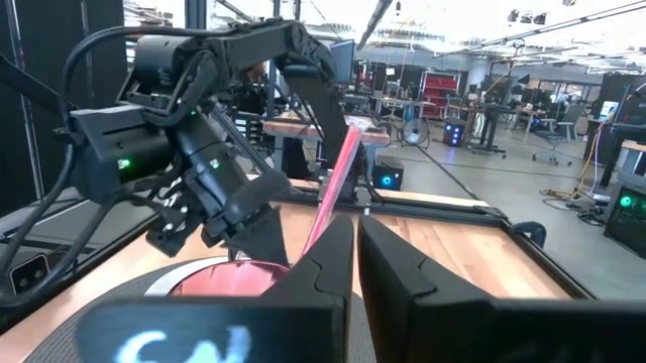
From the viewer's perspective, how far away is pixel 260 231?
327 mm

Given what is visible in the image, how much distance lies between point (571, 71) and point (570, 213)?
225.5 cm

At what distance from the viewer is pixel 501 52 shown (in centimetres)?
466.0

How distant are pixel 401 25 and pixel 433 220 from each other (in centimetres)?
448.7

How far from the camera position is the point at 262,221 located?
32.8 cm

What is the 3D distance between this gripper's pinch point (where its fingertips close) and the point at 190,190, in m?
0.230

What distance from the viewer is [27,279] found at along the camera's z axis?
368mm

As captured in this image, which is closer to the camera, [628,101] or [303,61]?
[303,61]

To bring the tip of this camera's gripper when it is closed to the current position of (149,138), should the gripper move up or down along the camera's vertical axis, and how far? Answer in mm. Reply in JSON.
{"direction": "up", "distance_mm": 53}

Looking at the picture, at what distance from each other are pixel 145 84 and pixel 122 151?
7.8 cm

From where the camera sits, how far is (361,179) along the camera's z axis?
2.611 feet

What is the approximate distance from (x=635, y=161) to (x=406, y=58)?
288.1 centimetres

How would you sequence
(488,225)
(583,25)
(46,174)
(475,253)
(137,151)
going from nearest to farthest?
(137,151) → (475,253) → (488,225) → (46,174) → (583,25)

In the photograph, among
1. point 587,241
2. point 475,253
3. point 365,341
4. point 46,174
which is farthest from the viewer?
point 587,241

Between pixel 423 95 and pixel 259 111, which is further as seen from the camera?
pixel 423 95

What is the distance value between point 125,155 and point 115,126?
25mm

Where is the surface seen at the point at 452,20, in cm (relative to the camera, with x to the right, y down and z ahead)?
(181.6, -219.4, 449.9)

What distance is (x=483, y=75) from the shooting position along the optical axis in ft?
15.750

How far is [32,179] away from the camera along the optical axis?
7.698 feet

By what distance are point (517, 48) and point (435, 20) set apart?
1.255 metres

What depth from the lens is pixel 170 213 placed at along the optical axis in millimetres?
295

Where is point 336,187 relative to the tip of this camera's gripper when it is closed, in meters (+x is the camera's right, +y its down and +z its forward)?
(-0.001, -0.013, 0.106)

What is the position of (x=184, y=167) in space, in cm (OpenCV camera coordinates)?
(-12.6, -1.0, 30.0)

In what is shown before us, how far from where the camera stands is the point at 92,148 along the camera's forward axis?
24.7cm

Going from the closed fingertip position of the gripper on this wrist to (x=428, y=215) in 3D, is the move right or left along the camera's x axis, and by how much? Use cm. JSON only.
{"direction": "right", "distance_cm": 24.2}

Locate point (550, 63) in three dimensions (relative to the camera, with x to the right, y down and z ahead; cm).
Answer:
(326.8, -165.4, 462.2)

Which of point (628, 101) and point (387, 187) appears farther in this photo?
point (628, 101)
